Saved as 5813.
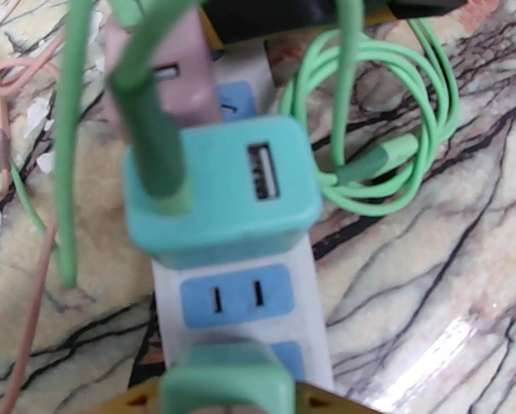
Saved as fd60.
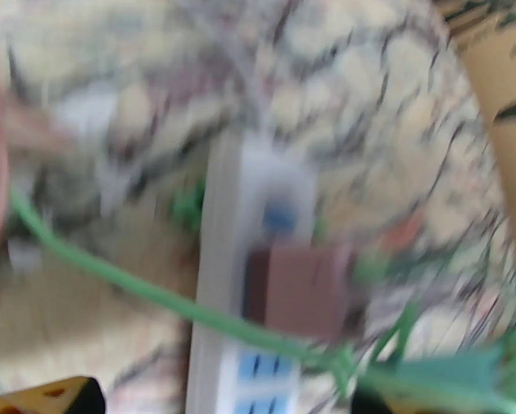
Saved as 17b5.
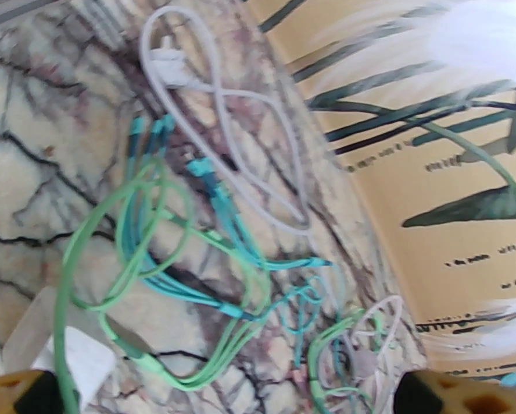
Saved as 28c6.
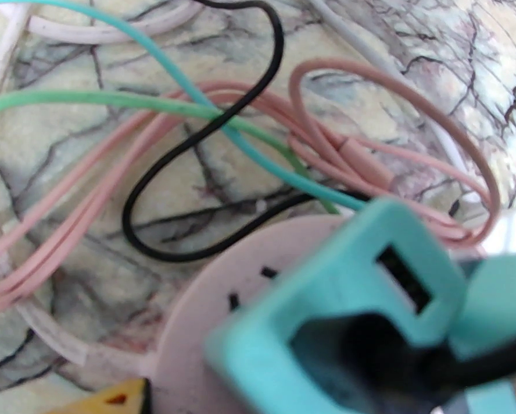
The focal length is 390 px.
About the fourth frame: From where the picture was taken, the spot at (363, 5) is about 7.3in away.
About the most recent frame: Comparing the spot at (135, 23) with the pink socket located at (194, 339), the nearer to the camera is the pink socket located at (194, 339).
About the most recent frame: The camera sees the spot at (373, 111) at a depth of 6.5in.
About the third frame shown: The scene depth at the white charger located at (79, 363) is 5.5in.
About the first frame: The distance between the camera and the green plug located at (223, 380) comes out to 2.5in.
